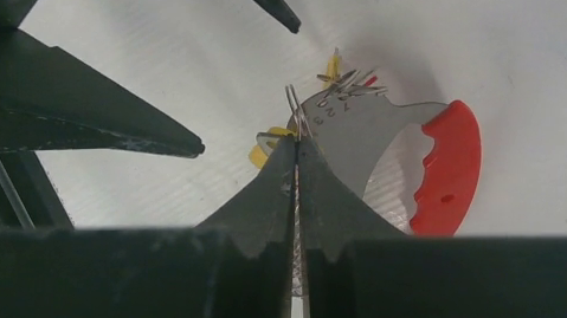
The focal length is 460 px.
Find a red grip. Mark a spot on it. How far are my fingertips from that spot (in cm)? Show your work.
Where the fingertips would meet: pixel (294, 146), depth ≈ 14.9 cm
Red grip: pixel (453, 162), depth ≈ 24.9 cm
Ahead = object depth - fingertip depth = 24.9 - 14.9 = 10.0 cm
Right of the fingertips ≈ 8.6 cm
Down from the fingertips ≈ 2.1 cm
Distance = sqrt(ahead^2 + right^2 + down^2) = sqrt(10.0^2 + 8.6^2 + 2.1^2) = 13.4 cm
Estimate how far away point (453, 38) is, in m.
0.26
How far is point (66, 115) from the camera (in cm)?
12.6
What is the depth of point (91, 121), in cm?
13.3
